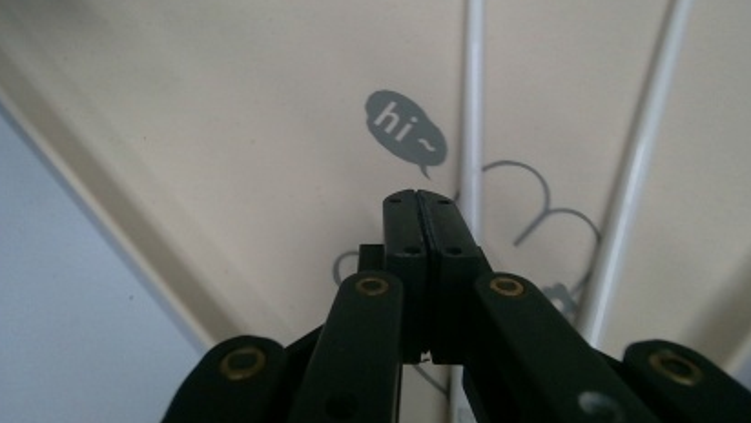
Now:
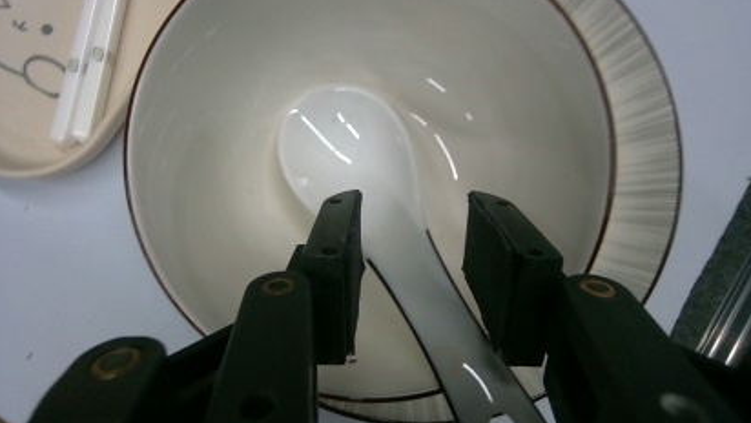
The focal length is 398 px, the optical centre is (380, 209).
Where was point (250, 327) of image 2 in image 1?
on the gripper
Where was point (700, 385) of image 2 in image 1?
on the gripper
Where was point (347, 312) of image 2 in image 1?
on the gripper
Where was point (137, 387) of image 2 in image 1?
on the gripper
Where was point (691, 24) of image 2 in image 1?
out of view
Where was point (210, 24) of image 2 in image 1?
out of view
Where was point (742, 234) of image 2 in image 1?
out of view
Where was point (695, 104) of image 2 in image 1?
out of view
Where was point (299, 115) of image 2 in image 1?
out of view
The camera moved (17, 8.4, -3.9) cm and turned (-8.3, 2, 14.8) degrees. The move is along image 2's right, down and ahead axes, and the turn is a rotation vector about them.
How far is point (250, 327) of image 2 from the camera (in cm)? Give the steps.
In image 1: it moves with the camera, so can't triangulate
Depth by eye ≈ 6.0 cm
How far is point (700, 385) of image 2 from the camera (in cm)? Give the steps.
In image 1: it moves with the camera, so can't triangulate
Depth by eye ≈ 5.0 cm
